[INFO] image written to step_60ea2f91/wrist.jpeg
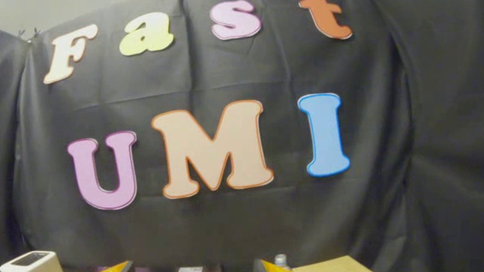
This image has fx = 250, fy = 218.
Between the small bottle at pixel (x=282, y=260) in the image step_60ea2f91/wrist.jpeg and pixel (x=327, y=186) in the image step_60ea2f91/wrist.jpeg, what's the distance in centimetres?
37.4 centimeters or so.
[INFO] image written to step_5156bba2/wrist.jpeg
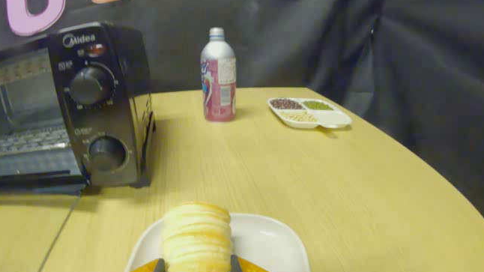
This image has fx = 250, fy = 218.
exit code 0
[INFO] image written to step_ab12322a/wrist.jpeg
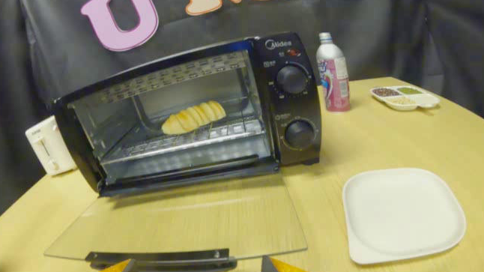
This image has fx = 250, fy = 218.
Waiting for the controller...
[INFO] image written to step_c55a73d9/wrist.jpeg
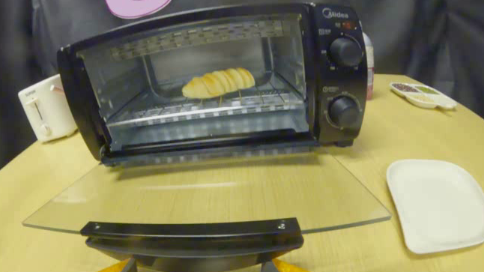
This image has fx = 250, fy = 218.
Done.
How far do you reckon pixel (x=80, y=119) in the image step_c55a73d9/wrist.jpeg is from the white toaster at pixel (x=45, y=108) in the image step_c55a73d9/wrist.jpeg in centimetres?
They're about 29.1 centimeters apart.
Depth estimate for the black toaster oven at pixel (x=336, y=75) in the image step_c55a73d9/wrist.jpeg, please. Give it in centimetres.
I'd estimate 25.1 centimeters.
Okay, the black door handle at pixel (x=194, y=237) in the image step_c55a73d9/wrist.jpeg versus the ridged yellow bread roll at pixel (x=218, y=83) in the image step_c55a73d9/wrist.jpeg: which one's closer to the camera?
The black door handle is closest.
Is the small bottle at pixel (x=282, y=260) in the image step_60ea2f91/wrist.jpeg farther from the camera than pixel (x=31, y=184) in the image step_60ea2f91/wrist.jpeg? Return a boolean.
false
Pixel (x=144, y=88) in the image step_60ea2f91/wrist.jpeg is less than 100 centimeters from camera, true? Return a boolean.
true
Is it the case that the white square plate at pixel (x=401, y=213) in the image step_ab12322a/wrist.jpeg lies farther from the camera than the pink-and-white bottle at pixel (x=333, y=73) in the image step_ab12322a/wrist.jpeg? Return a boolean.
false
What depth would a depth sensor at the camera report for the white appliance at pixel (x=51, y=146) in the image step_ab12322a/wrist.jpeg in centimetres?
Roughly 47.8 centimeters.
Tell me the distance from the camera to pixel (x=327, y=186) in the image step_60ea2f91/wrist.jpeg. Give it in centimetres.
It's 77.0 centimeters away.
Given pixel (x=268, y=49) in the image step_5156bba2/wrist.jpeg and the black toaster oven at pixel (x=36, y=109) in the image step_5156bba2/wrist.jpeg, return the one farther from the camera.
Pixel (x=268, y=49) in the image step_5156bba2/wrist.jpeg is further.
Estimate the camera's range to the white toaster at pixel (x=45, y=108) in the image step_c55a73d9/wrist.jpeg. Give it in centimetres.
About 41.8 centimeters from the camera.
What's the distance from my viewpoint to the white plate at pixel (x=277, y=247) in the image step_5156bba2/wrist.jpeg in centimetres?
That's 18.7 centimeters.
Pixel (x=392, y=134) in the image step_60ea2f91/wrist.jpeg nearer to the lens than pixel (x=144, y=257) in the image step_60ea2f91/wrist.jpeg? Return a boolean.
false
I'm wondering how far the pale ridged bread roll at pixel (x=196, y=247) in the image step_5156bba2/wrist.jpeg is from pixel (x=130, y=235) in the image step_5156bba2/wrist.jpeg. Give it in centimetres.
About 11.0 centimeters.
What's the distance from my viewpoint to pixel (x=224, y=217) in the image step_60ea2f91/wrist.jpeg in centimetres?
Looks like 73.5 centimeters.
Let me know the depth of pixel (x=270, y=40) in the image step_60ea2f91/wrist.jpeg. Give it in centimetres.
Pixel (x=270, y=40) in the image step_60ea2f91/wrist.jpeg sits about 84.5 centimeters away.
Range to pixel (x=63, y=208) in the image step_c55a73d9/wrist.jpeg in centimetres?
It's about 22.7 centimeters away.
